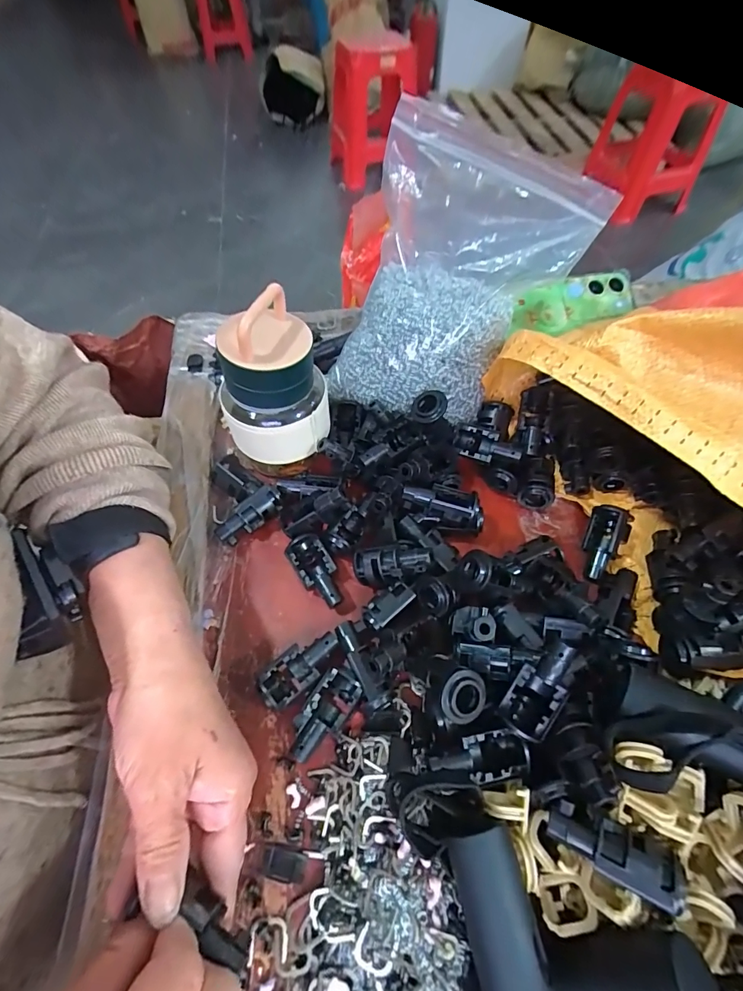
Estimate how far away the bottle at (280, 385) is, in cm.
29.4
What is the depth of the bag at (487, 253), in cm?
31.0
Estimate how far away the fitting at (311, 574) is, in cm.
29.0
